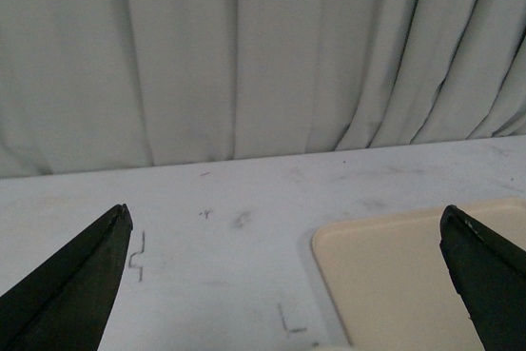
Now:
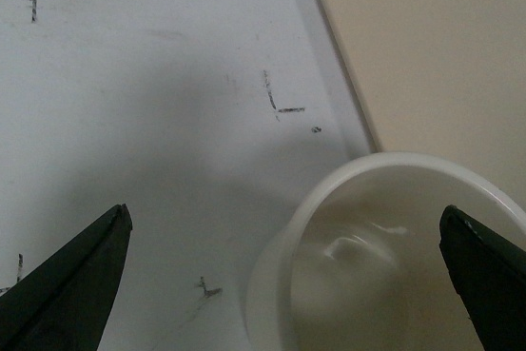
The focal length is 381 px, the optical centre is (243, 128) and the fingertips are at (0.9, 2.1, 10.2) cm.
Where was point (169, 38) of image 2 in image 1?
[218, 286]
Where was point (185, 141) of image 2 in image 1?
out of view
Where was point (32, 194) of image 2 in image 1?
out of view
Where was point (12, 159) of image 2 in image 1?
out of view
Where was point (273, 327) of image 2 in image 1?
out of view
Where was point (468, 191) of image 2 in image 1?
out of view
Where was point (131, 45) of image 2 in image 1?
[195, 292]
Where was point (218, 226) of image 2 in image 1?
out of view
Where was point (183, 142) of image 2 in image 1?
out of view
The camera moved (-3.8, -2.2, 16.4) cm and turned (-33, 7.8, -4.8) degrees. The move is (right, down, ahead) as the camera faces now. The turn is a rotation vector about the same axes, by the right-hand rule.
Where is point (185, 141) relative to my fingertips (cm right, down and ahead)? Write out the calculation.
Same point in image 1: out of view, so can't triangulate
Depth ≈ 20.7 cm
Right of the camera = (x - centre x) * depth / focal length = (185 - 243) * 20.7 / 381 = -3.2 cm
Down from the camera = (y - centre y) * depth / focal length = (141 - 128) * 20.7 / 381 = 0.7 cm
Offset = (right, down, depth) - fingertips = (-3.2, 0.7, 20.7) - (0.9, 2.1, 10.2) = (-4.1, -1.4, 10.5) cm
Is that point where the fingertips would close? no
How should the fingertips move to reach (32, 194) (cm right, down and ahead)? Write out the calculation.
Same point in image 1: out of view, so can't triangulate
Depth ≈ 18.2 cm
Right of the camera = (x - centre x) * depth / focal length = (32 - 243) * 18.2 / 381 = -10.1 cm
Down from the camera = (y - centre y) * depth / focal length = (194 - 128) * 18.2 / 381 = 3.2 cm
Offset = (right, down, depth) - fingertips = (-10.1, 3.2, 18.2) - (0.9, 2.1, 10.2) = (-11.0, 1.1, 8.0) cm
Is that point where the fingertips would close? no
